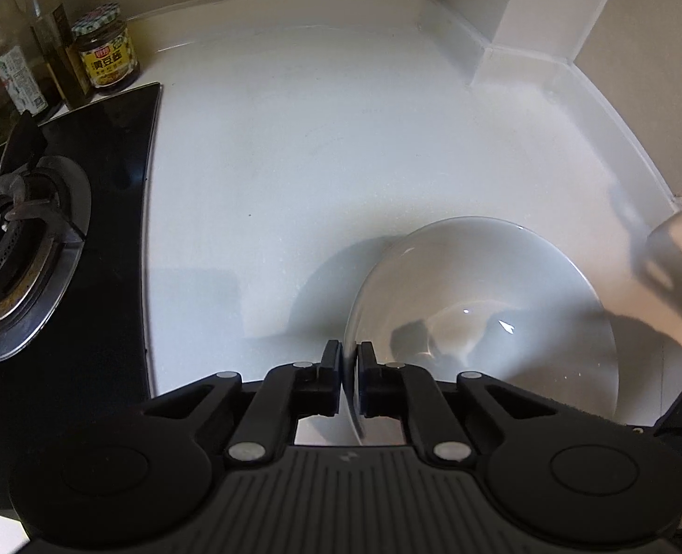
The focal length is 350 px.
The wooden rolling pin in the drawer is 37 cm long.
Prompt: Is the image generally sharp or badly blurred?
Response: Generally sharp

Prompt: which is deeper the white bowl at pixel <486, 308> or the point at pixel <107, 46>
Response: The point at pixel <107, 46>.

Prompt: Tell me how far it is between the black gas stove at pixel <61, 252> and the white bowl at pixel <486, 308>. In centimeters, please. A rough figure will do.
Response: 31 centimetres.

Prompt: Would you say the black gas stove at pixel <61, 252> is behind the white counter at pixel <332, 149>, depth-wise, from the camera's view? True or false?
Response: False.

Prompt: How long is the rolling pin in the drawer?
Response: The rolling pin is 37 cm long.

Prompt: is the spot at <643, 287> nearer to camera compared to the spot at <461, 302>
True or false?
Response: False.

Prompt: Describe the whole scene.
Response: A black two-fingered gripper is holding the rim of a white bowl over a white kitchen counter. A black gas stove is on the left, with bottles and a jar with a yellow label behind it. Shadows fall across the counter and the bowl.

